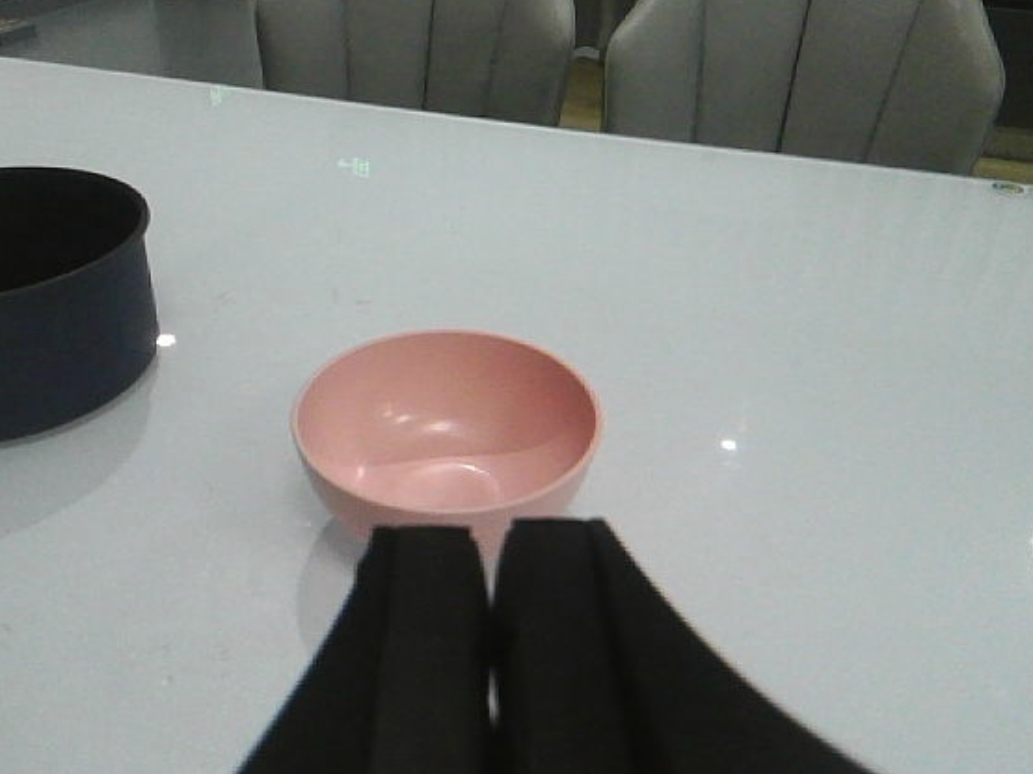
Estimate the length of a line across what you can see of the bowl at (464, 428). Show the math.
Real span ~ 13.2 cm
Edge pixels: (292, 416), (590, 459)
Span in pixels = sqrt((590 - 292)**2 + (459 - 416)**2) = 301 px
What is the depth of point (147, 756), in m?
0.319
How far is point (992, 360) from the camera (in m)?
0.561
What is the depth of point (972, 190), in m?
0.799
